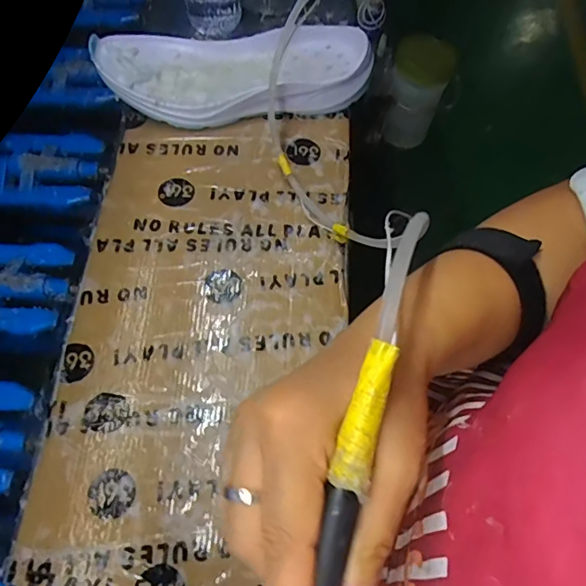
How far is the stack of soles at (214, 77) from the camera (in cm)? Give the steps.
Endpoints: (103, 81), (372, 70)
Actual size ≈ 28.0 cm
Size in the image = sqrt((372 - 103)^2 + (81 - 70)^2) = 269 px
Focal length ≈ 490 px
Distance = focal length * actual size / size in the image = 490 * 28.0 / 269 = 51.0 cm
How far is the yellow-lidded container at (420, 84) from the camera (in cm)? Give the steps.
Endpoints: (434, 37), (397, 147)
Actual size ≈ 16.0 cm
Size in the image = sqrt((434 - 397)^2 + (147 - 37)^2) = 116 px
Distance = focal length * actual size / size in the image = 490 * 16.0 / 116 = 67.6 cm
